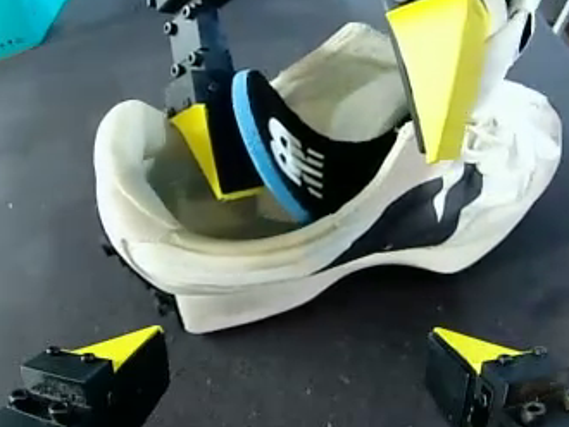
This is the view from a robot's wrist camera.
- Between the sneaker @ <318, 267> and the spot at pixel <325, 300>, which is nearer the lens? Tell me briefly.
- That's the sneaker @ <318, 267>.
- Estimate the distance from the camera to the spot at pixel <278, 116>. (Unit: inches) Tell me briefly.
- It's roughly 4.9 inches from the lens.
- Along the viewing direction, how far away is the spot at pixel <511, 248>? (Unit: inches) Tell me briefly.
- Roughly 8.4 inches from the viewpoint.
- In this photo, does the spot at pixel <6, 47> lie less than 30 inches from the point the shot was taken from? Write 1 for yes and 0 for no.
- 1
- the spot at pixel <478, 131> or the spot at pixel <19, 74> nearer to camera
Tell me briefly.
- The closer one is the spot at pixel <478, 131>.
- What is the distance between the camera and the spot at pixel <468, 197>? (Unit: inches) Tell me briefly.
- 6.5 inches from the camera.
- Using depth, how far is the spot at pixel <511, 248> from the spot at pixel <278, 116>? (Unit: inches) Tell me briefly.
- About 7.4 inches.
